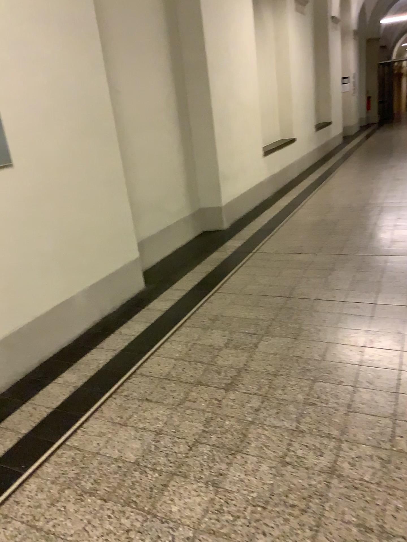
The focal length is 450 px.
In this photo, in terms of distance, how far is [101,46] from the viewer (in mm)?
3688

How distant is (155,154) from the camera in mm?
4578

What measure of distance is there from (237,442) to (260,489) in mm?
273

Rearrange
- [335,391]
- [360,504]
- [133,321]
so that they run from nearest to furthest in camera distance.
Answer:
1. [360,504]
2. [335,391]
3. [133,321]

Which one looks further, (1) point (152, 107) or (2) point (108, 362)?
(1) point (152, 107)

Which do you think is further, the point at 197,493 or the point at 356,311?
the point at 356,311

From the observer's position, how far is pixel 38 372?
2.77m

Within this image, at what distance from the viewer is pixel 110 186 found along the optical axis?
354 cm

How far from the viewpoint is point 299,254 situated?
4.27 m

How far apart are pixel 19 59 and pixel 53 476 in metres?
2.28

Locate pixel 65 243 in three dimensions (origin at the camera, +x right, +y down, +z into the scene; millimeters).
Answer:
(-937, -148, 3086)

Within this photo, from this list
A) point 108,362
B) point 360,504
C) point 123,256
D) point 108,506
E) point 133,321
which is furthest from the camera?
point 123,256

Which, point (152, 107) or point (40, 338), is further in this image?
point (152, 107)

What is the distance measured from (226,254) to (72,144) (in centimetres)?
195

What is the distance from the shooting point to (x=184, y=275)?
4.10 meters

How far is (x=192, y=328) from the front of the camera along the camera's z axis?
10.2ft

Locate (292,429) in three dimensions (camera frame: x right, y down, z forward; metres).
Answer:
(0.41, 0.74, 2.04)

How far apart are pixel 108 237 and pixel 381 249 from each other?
244 cm

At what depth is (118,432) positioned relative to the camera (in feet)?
7.06

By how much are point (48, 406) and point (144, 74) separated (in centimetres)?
322

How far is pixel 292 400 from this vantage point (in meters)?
2.23

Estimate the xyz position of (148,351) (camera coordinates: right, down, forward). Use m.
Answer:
(-0.34, 0.55, 2.86)

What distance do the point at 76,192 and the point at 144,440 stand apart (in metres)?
1.81
